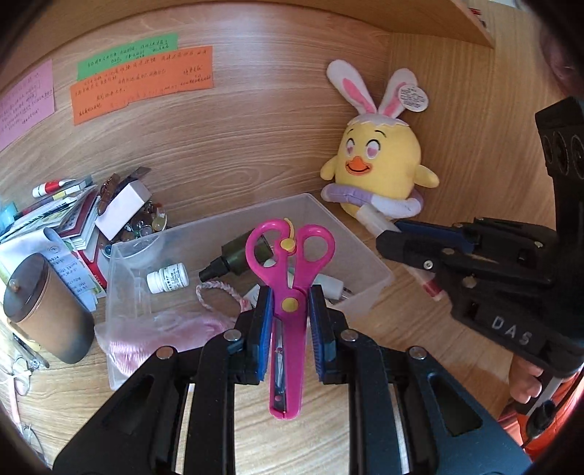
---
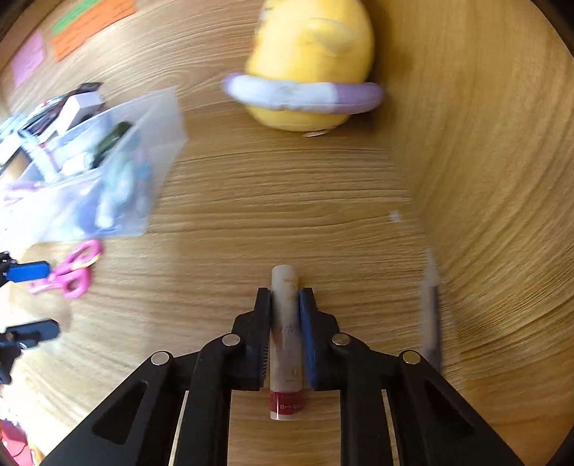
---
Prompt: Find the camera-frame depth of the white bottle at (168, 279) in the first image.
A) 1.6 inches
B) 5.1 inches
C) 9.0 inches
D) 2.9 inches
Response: C

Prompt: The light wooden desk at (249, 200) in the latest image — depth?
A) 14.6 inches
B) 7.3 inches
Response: B

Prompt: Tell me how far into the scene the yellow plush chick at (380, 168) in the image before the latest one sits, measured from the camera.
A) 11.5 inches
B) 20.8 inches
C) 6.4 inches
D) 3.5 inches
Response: A

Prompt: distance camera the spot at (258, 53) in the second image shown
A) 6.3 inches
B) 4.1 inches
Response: A

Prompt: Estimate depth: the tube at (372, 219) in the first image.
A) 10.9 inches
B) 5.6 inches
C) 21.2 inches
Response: B

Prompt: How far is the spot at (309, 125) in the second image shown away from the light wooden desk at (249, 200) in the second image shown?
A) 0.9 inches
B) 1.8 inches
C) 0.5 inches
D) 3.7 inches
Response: D

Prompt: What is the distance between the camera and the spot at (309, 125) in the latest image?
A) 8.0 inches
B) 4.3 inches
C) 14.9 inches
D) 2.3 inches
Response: A

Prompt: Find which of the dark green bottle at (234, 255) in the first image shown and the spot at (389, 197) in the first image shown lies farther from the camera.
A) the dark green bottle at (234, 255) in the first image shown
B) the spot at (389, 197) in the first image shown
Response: B

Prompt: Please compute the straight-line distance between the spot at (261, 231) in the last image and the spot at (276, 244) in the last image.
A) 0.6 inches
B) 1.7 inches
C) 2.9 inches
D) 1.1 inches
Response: A

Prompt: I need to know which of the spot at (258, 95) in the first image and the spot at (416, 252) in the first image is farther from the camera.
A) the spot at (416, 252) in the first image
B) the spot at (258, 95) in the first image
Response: B

